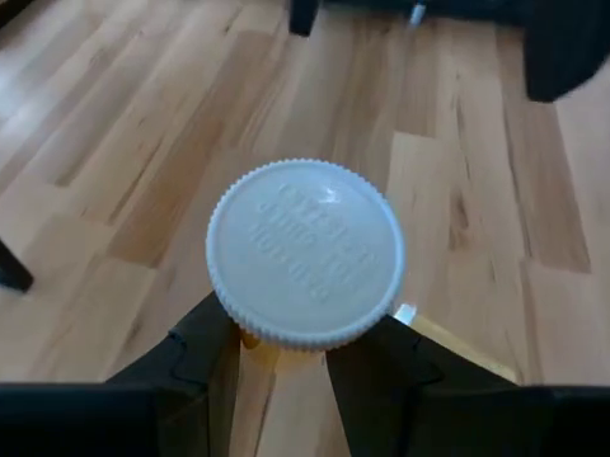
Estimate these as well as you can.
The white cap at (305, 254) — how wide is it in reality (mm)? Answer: 32 mm
